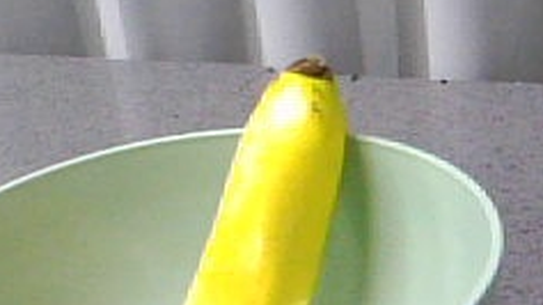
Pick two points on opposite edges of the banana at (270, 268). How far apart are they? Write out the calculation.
Real size ≈ 4.2 cm
Opposite edges: (207, 242), (315, 286)
Size in the image = √((315 − 207)² + (286 − 242)²) = 117 px
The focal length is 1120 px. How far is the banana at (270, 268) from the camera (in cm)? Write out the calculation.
Distance from the camera = focal length × real size / size in the image = 1120 × 4.2 / 117 = 40.2 cm
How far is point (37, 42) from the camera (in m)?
0.895
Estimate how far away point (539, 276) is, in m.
0.507
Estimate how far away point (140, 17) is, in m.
0.856
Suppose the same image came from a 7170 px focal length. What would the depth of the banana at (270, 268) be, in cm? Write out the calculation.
Distance from the camera = focal length × real size / size in the image = 7170 × 4.2 / 117 = 257.4 cm
